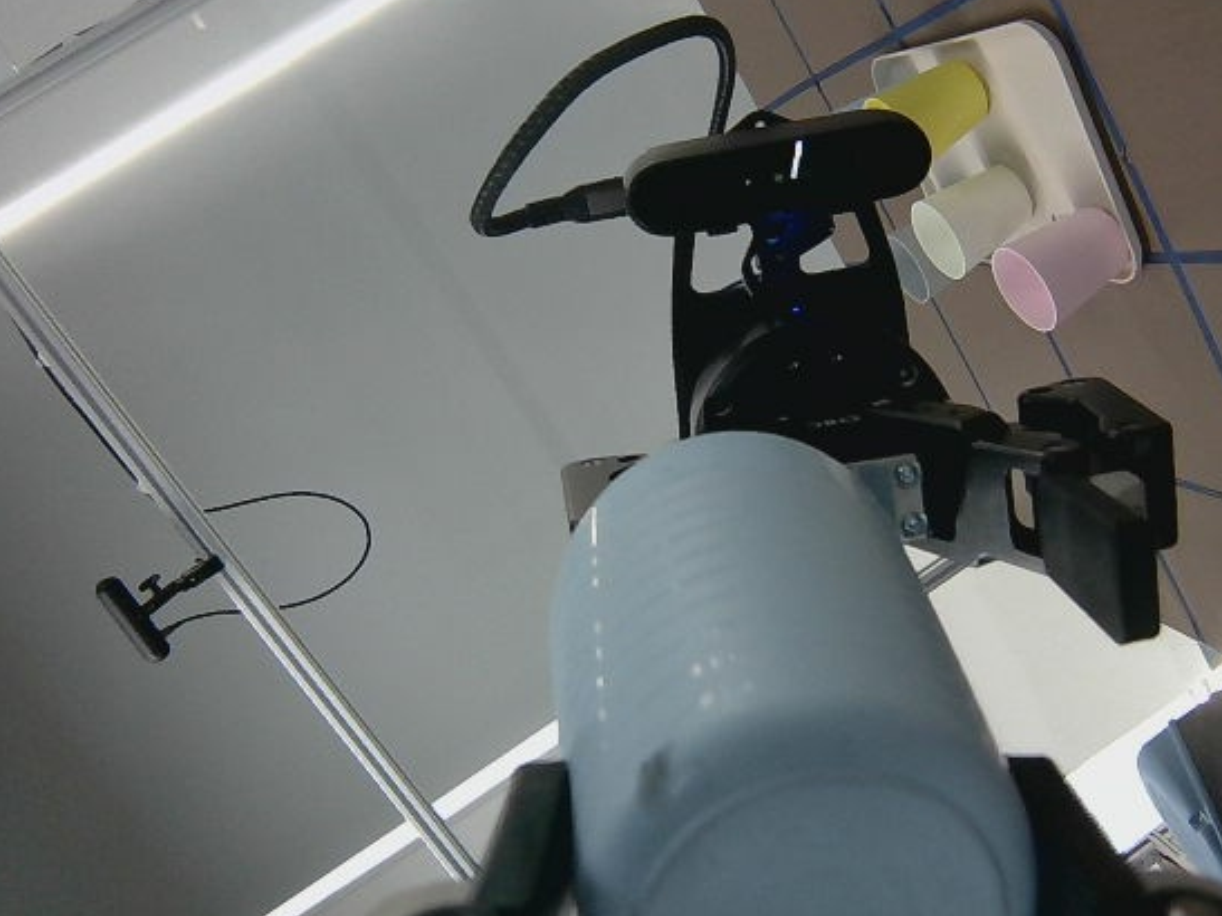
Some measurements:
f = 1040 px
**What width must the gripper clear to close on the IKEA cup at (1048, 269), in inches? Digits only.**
2.7

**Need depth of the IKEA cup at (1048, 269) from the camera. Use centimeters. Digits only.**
78.8

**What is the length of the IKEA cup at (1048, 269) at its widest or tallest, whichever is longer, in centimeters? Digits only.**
10.1

